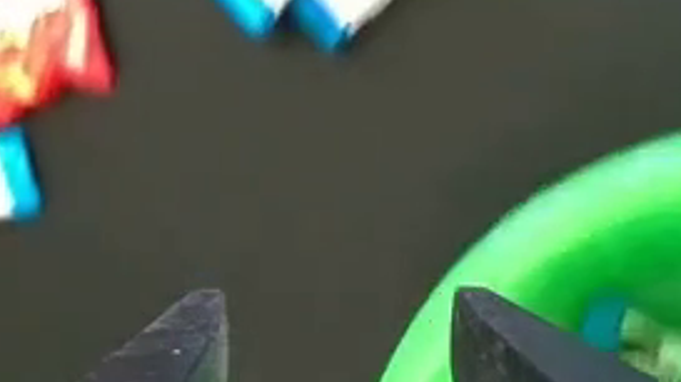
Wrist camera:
Operator: what's the gap in depth from the surface at x=550, y=238 to the surface at x=250, y=258
Robot: ~16.0 centimeters.
Operator: Calculate the distance from the surface at x=382, y=298 to the surface at x=111, y=153.
Robot: ~13.1 centimeters.
Operator: The surface at x=382, y=298 is how far from the camera?
Robot: ~31.1 centimeters.
Operator: 15 centimeters: is the surface at x=510, y=380 farther than that from the camera?
Robot: Nope.
Operator: Estimate how far from the lens the surface at x=111, y=153 is.
Robot: ~34.0 centimeters.
